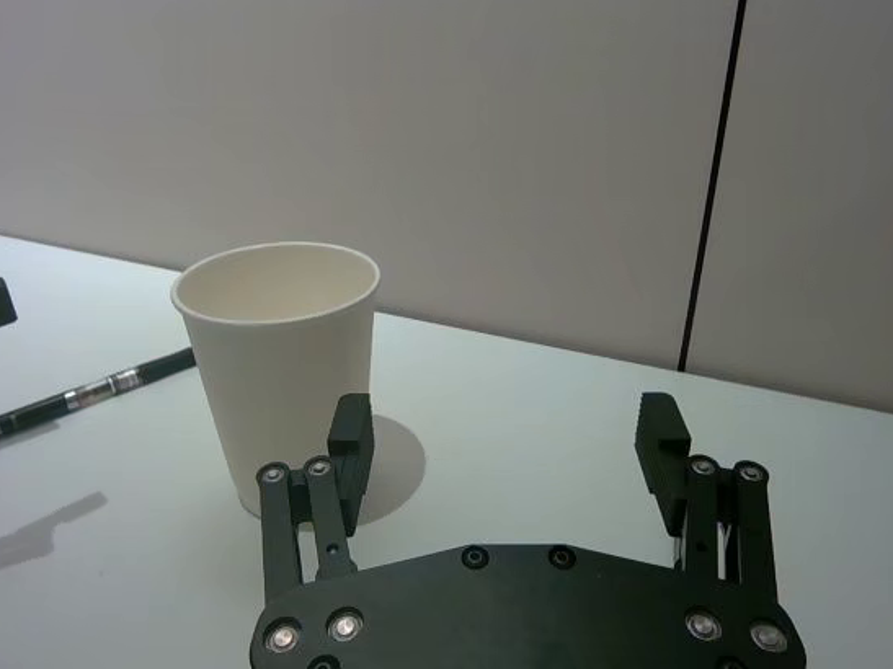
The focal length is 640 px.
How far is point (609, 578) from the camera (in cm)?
11.1
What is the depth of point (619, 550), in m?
0.29
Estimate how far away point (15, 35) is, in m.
0.54
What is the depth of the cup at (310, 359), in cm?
27.0
